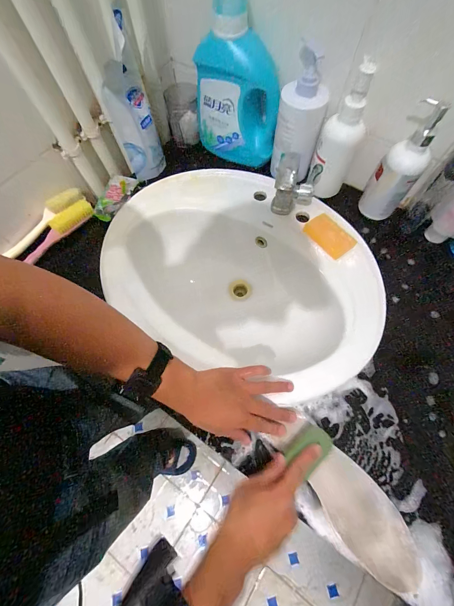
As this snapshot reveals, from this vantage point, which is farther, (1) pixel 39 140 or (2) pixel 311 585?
(2) pixel 311 585

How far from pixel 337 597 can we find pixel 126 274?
1242mm

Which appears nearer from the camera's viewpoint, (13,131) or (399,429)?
(399,429)

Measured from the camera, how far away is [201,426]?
0.369m

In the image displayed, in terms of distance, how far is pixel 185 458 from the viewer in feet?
3.374

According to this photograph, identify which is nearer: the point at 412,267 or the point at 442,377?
the point at 442,377

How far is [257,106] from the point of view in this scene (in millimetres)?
509

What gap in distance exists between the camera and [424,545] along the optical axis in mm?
347

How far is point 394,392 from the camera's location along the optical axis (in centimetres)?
42.6

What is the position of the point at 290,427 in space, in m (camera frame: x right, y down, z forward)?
(0.098, 0.191, 0.408)

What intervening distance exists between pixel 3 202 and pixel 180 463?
980mm

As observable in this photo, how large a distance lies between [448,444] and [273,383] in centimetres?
27.1

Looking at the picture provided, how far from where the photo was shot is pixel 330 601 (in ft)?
2.949

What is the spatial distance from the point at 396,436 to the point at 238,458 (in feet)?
0.788

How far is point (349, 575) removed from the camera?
91.4 centimetres

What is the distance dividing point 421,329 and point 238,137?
514mm

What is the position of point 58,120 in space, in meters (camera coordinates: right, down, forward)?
(-0.308, -0.333, 0.487)

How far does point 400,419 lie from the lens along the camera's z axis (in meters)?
0.410

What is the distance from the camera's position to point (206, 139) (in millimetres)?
598

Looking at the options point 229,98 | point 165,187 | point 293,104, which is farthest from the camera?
point 165,187

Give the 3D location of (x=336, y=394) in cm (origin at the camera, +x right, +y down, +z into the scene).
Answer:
(17.5, 14.6, 42.5)

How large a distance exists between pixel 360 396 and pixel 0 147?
0.768 meters

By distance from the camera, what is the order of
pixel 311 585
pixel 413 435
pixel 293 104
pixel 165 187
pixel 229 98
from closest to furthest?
pixel 413 435
pixel 293 104
pixel 229 98
pixel 165 187
pixel 311 585
